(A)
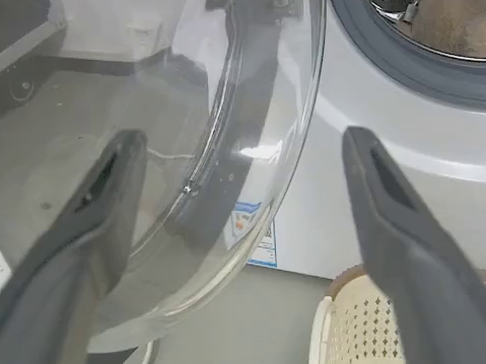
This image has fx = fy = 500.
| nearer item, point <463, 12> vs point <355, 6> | Point <355, 6>. |
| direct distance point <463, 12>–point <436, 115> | 212 millimetres. |
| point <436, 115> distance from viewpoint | 518 millimetres. |
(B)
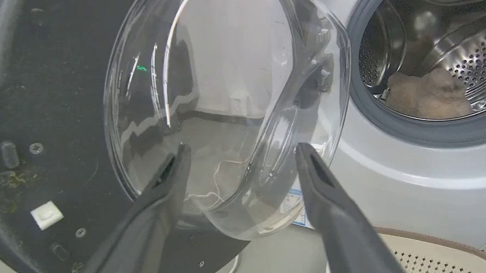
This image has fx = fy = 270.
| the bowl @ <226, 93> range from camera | 241 millimetres. |
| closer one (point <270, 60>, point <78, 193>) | Point <78, 193>. |
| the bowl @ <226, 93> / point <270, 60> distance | 56 millimetres. |
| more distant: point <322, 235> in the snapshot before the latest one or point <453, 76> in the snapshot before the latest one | Point <322, 235> in the snapshot before the latest one. |
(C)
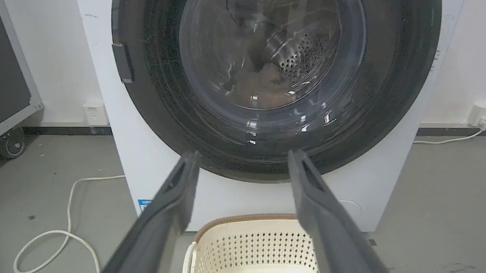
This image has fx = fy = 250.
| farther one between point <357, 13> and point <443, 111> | Point <443, 111>. |
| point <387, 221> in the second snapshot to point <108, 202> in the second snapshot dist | 585 millimetres. |
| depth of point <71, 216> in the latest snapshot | 745 millimetres. |
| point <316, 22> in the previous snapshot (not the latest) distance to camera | 273 millimetres. |
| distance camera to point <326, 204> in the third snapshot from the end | 623 millimetres. |
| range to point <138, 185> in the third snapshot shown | 575 millimetres. |
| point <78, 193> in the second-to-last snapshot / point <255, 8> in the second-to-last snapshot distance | 213 millimetres. |
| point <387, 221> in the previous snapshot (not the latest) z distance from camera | 586 millimetres. |
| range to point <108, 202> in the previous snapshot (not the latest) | 220 millimetres. |
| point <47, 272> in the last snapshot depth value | 592 millimetres. |
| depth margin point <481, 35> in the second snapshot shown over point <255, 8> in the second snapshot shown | 392 millimetres. |
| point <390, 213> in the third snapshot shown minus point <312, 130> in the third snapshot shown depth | 269 millimetres. |
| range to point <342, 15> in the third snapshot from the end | 475 millimetres. |
